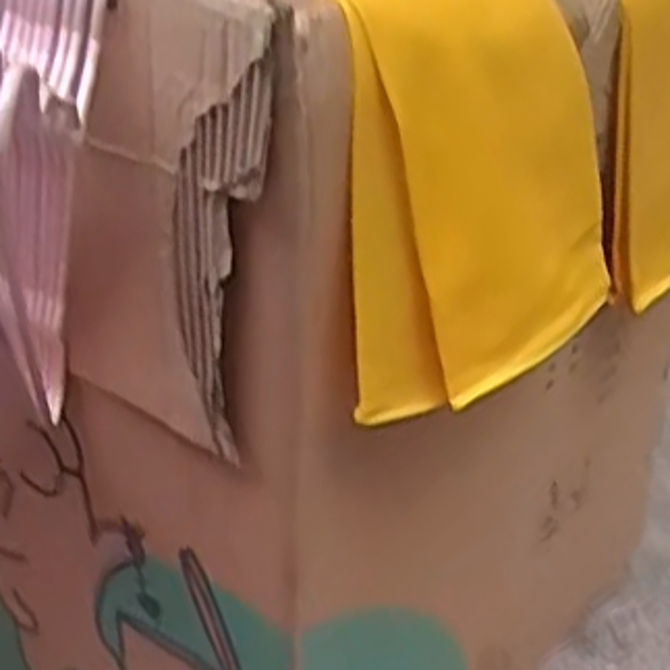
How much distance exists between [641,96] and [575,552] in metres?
0.487

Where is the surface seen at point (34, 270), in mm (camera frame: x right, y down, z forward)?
(-181, -38, 752)

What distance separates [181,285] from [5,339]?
167 millimetres

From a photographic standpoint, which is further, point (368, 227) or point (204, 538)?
point (204, 538)

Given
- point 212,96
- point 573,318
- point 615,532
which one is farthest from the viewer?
point 615,532

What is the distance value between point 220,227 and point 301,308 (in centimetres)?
6.5

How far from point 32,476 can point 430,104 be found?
0.432 meters

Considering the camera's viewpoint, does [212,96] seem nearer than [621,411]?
Yes

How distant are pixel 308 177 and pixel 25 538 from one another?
0.477m

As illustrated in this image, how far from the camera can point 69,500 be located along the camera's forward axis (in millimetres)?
903

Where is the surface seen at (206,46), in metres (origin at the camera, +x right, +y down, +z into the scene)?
(-0.062, -0.138, 0.605)

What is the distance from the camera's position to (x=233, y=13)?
590 mm

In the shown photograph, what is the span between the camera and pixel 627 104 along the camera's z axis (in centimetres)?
83.3

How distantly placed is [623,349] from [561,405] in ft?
0.278

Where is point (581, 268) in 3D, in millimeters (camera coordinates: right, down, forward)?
(154, -41, 777)

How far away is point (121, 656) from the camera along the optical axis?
0.933 metres

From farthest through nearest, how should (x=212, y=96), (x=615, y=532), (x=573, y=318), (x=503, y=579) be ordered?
(x=615, y=532) > (x=503, y=579) > (x=573, y=318) > (x=212, y=96)

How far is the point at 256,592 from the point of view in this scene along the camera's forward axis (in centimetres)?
80.8

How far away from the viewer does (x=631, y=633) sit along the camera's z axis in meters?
1.281

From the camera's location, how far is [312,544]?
2.521 feet

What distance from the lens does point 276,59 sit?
0.587 metres

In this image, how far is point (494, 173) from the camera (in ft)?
2.299

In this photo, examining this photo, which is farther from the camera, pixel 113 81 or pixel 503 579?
pixel 503 579
